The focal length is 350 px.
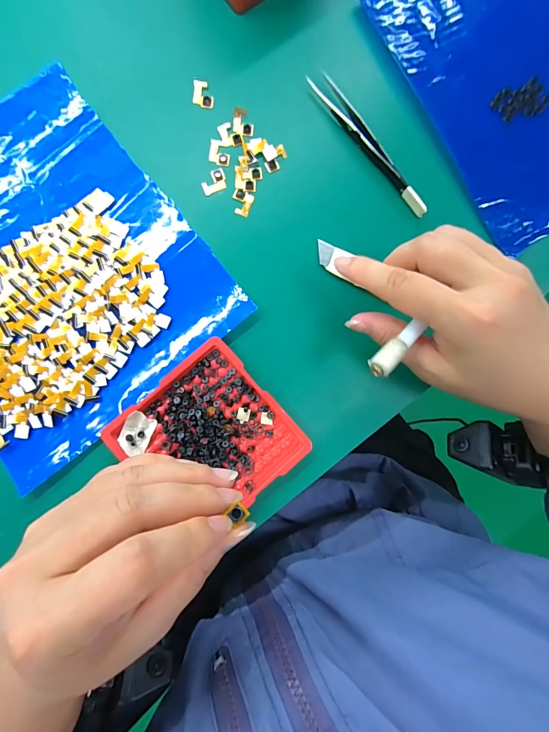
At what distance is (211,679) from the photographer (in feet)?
0.65

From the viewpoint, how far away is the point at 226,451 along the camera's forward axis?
0.760 feet

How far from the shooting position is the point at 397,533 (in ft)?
0.91

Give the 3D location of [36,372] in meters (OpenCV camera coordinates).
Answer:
(-0.159, 0.004, 0.232)

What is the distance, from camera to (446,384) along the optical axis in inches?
7.46

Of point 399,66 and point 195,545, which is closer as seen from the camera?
point 195,545

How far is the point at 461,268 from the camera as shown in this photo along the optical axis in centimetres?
16.8

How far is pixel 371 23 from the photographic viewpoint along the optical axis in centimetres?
25.8

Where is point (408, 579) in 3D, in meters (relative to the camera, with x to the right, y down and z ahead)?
(0.088, 0.140, 0.229)

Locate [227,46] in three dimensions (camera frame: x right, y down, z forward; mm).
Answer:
(-35, -237, 258)

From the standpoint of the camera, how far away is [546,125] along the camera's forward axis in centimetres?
26.1

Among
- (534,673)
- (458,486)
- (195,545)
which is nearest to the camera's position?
(195,545)

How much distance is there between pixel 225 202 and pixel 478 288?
175 millimetres

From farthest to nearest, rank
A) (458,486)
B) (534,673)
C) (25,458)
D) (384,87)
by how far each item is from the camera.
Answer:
(458,486), (384,87), (25,458), (534,673)

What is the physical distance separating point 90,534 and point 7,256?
8.33 inches

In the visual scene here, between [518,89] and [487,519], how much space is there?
0.43 m

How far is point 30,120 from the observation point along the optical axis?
0.24 m

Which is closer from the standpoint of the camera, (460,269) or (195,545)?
(195,545)

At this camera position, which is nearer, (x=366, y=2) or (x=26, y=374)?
(x=26, y=374)

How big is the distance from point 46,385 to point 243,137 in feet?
0.72

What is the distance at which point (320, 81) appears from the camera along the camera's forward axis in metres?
0.25

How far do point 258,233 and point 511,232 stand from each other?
183 mm

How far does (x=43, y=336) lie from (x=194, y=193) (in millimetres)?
143
